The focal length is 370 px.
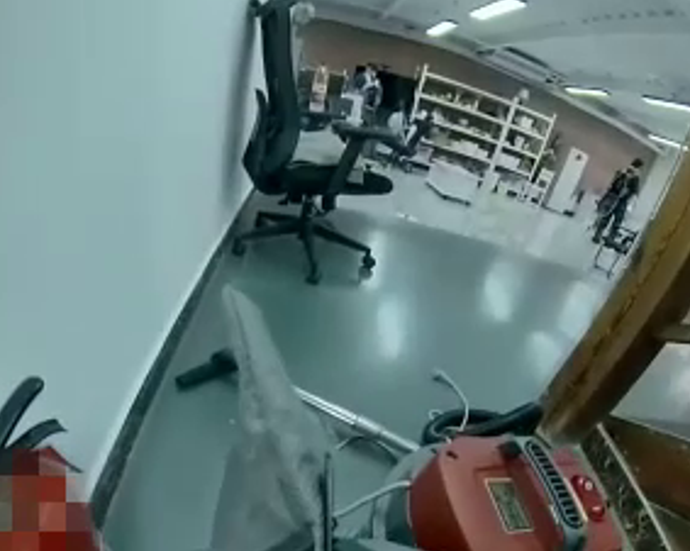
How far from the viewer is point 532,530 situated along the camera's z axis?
0.280 meters

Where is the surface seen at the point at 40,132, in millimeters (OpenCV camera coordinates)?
(-332, -179, 339)

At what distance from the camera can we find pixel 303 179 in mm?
1434

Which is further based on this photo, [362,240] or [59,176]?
[362,240]

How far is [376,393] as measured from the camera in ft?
3.424

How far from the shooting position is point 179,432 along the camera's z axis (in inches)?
29.08

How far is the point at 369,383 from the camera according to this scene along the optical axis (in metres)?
1.073

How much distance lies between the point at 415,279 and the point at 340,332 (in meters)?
0.733

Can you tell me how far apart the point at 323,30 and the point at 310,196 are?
4586 millimetres

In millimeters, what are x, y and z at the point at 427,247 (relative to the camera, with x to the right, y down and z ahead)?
(535, -189, 2404)

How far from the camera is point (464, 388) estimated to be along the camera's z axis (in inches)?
46.20

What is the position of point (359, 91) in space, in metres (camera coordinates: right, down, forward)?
(0.224, -2.619, 5.174)

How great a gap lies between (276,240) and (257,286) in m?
0.519

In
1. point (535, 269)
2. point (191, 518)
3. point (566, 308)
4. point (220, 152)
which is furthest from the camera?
point (535, 269)

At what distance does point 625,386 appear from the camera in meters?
0.920

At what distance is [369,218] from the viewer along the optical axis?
2.644 m

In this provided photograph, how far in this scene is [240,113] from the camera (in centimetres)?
150.7

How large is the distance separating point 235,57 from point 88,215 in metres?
1.013

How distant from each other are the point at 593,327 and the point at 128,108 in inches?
48.93

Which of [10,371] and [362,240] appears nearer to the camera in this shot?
[10,371]

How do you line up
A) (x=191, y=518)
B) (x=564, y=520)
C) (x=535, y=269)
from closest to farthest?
(x=564, y=520) < (x=191, y=518) < (x=535, y=269)

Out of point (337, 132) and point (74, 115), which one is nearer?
point (74, 115)

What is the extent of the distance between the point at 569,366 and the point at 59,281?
1280 millimetres
